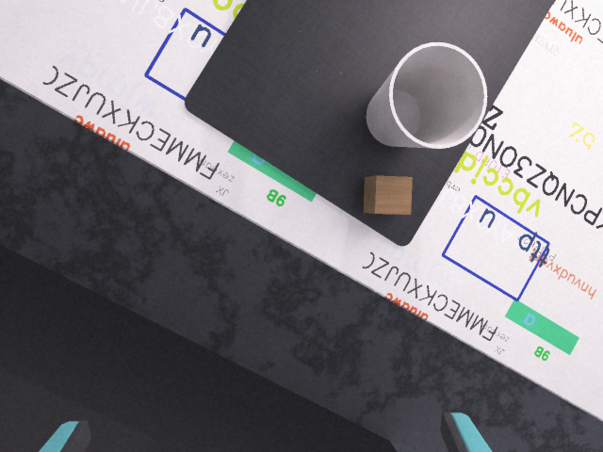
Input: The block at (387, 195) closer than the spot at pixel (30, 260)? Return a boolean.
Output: true
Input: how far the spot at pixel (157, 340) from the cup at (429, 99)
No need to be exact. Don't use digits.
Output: eighty centimetres
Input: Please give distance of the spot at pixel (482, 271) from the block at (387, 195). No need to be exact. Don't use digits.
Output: sixteen centimetres
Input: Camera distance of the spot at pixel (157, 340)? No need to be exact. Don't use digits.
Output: one hundred two centimetres
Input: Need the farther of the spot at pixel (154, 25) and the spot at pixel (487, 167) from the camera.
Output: the spot at pixel (487, 167)
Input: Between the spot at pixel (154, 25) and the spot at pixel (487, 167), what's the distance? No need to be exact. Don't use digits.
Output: thirty-eight centimetres
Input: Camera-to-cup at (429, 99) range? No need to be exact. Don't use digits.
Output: forty-seven centimetres
